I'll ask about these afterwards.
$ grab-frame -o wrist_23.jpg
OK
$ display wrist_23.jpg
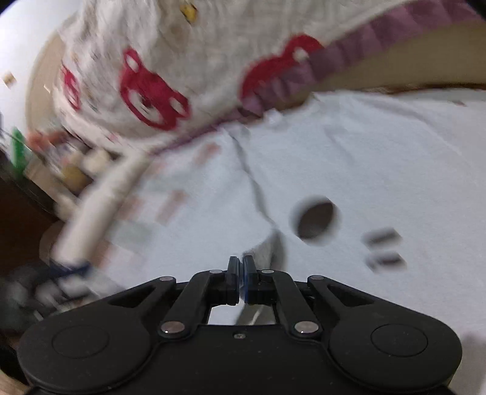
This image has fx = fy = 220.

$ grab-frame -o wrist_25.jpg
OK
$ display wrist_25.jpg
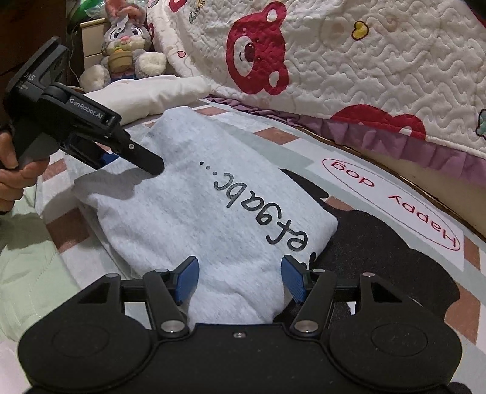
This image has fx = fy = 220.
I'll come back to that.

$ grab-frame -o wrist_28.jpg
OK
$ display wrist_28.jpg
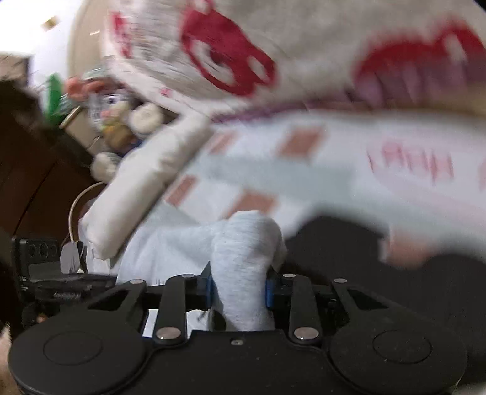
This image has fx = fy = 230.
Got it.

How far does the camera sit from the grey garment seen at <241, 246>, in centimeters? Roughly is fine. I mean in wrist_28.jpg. 12 centimeters
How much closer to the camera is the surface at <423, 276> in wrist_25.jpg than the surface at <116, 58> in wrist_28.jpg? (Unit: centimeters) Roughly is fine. 52 centimeters
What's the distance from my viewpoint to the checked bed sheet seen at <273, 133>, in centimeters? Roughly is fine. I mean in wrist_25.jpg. 43 centimeters
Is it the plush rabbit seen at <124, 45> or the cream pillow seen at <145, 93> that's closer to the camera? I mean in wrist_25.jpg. the cream pillow
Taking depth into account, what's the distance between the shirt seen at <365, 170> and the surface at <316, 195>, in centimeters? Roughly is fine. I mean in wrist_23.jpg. 5 centimeters
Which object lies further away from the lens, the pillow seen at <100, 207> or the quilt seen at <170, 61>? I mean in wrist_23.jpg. the pillow
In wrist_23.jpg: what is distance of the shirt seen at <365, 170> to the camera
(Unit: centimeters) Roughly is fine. 19 centimeters
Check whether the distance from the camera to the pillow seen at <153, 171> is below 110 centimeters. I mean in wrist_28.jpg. yes
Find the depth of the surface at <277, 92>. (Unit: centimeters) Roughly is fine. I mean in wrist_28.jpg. 38 centimeters
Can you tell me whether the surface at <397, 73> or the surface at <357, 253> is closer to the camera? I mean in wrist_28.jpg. the surface at <357, 253>
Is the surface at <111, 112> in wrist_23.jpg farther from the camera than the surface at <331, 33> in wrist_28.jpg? yes
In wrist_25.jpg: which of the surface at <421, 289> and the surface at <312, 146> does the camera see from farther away the surface at <312, 146>
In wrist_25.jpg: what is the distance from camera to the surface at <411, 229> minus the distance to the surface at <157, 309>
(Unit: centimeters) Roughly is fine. 18 centimeters
